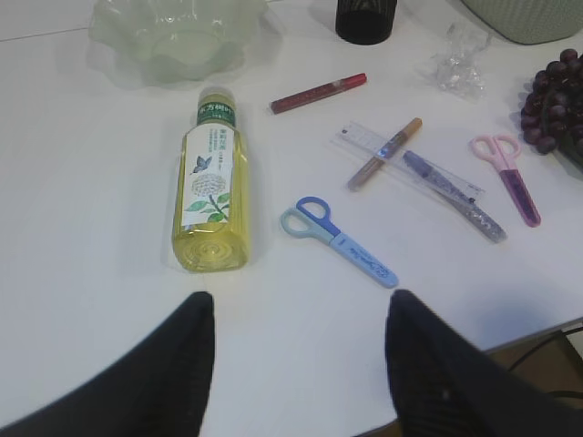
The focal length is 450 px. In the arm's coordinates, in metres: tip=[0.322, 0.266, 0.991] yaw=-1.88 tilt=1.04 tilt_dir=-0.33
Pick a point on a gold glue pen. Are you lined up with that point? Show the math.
Gold glue pen: at (389, 149)
Where the gripper would land if lowered straight down: below the picture
Gap right in the picture ≈ 0.108 m
Gap up in the picture ≈ 0.297 m
Picture right, in the arm's axes = (cos(yaw), sin(yaw)) = (cos(-1.88), sin(-1.88)) = (-0.304, -0.953)
Picture up, in the arm's axes = (-sin(yaw), cos(yaw)) = (0.953, -0.304)
Move = gap right * picture right + gap up * picture up = 0.108 * (-0.304, -0.953) + 0.297 * (0.953, -0.304) = (0.250, -0.193) m
New position = tip + move = (0.322, 0.266) + (0.250, -0.193) = (0.572, 0.073) m
Distance to move = sqrt(0.250^2 + (-0.193)^2) = 0.316 m
Lined up (within 0.02 m)? 0.316 >= 0.02, so no
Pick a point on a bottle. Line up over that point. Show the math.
Bottle: at (211, 214)
Where the gripper would land if lowered straight down: below the picture
Gap right in the picture ≈ -0.062 m
Gap up in the picture ≈ 0.165 m
Picture right, in the arm's axes = (cos(yaw), sin(yaw)) = (cos(-1.88), sin(-1.88)) = (-0.304, -0.953)
Picture up, in the arm's axes = (-sin(yaw), cos(yaw)) = (0.953, -0.304)
Move = gap right * picture right + gap up * picture up = -0.062 * (-0.304, -0.953) + 0.165 * (0.953, -0.304) = (0.176, 0.009) m
New position = tip + move = (0.322, 0.266) + (0.176, 0.009) = (0.498, 0.275) m
Distance to move = sqrt(0.176^2 + 0.009^2) = 0.176 m
Already lined up (within 0.02 m)? 0.176 >= 0.02, so no
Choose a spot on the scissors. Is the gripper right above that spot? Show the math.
Scissors: at (321, 229)
Where the gripper would land if lowered straight down: below the picture
Gap right in the picture ≈ 0.030 m
Gap up in the picture ≈ 0.191 m
Picture right, in the arm's axes = (cos(yaw), sin(yaw)) = (cos(-1.88), sin(-1.88)) = (-0.304, -0.953)
Picture up, in the arm's axes = (-sin(yaw), cos(yaw)) = (0.953, -0.304)
Move = gap right * picture right + gap up * picture up = 0.030 * (-0.304, -0.953) + 0.191 * (0.953, -0.304) = (0.173, -0.087) m
New position = tip + move = (0.322, 0.266) + (0.173, -0.087) = (0.495, 0.179) m
Distance to move = sqrt(0.173^2 + (-0.087)^2) = 0.194 m
Lined up (within 0.02 m)? 0.194 >= 0.02, so no
